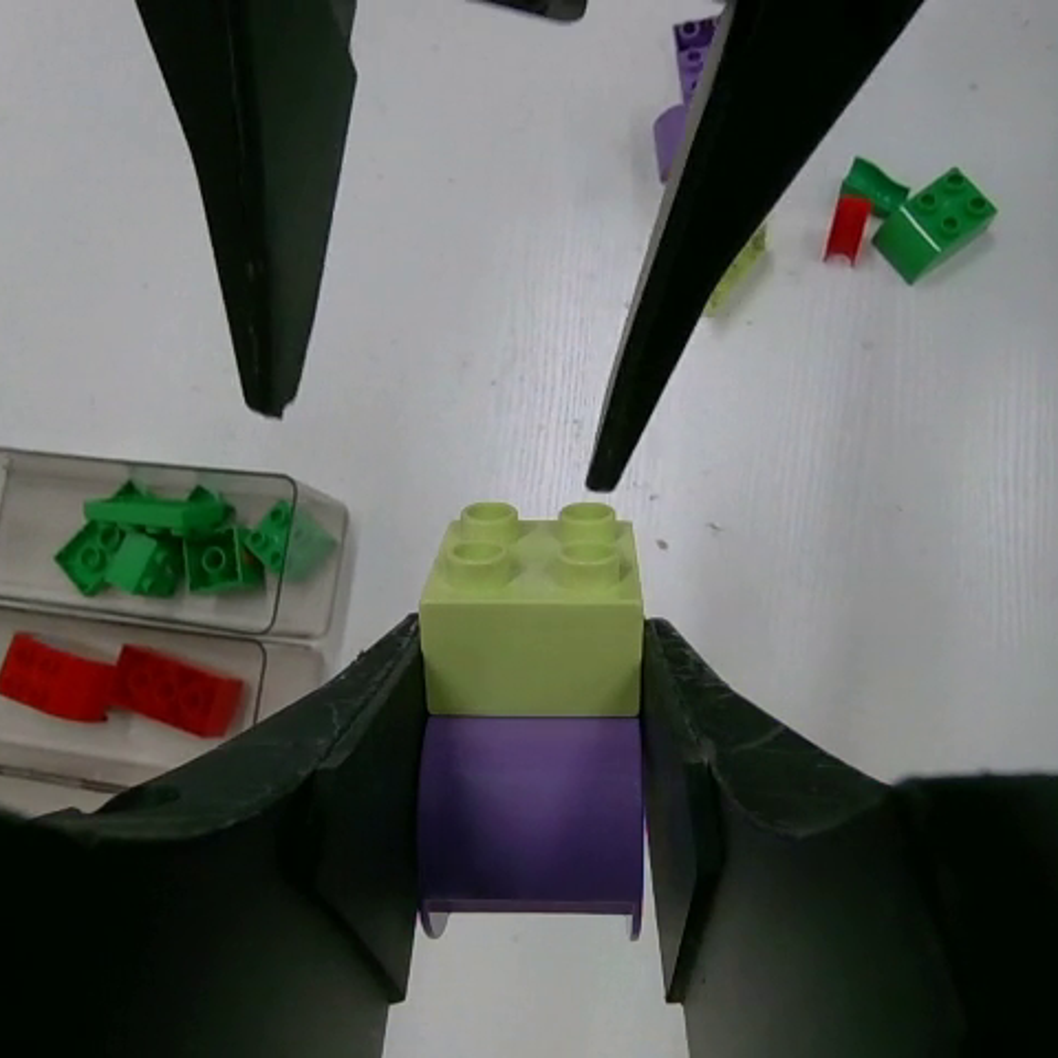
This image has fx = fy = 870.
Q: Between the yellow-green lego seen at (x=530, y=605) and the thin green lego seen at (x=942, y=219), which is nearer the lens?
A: yellow-green lego
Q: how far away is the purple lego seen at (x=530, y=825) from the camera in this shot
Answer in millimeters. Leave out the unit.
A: 120
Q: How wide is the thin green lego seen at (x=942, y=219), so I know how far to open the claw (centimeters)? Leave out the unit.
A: 3.4
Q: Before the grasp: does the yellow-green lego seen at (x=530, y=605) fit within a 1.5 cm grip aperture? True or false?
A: false
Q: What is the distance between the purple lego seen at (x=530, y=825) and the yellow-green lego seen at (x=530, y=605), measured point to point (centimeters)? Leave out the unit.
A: 3.1
